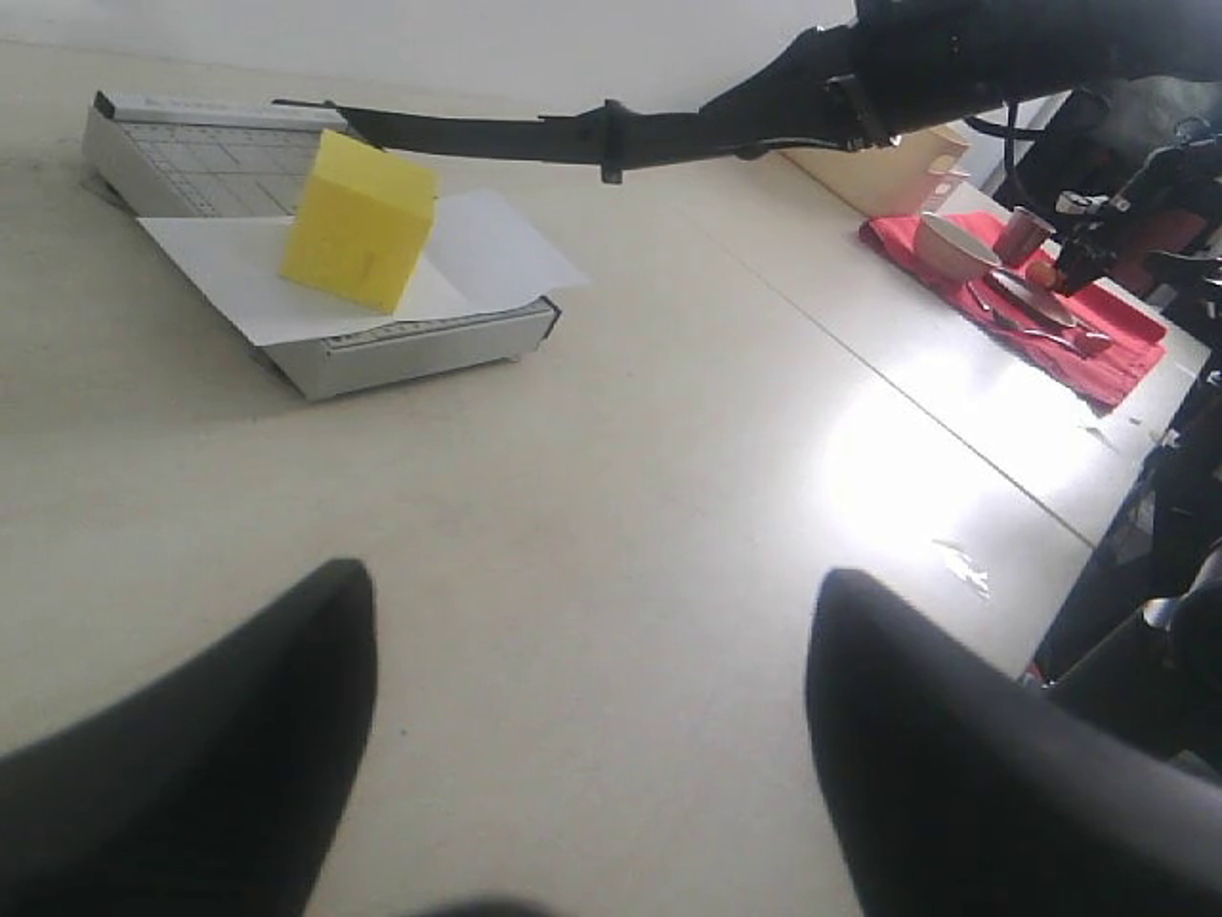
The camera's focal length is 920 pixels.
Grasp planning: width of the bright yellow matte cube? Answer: ~6.2 cm
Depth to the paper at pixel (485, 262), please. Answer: ~57.1 cm
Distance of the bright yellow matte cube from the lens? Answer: ~45.0 cm
